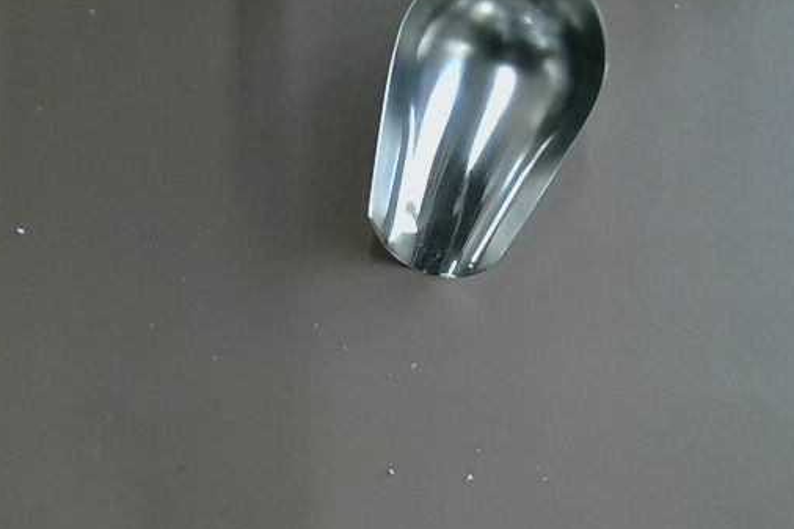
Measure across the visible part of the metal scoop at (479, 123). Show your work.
Real span ≈ 8.8 cm
Endpoints: (384, 104), (570, 142)
Span in the image = √((570 - 384)² + (142 - 104)²) = 190 px
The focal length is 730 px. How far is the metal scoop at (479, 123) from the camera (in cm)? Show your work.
Distance from the camera = focal length · real span / span in the image = 730 · 8.8 / 190 = 33.8 cm
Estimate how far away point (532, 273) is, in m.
0.368
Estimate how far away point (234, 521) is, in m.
0.366
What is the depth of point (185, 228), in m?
0.370
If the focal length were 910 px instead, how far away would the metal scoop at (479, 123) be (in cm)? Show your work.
Distance from the camera = focal length · real span / span in the image = 910 · 8.8 / 190 = 42.1 cm
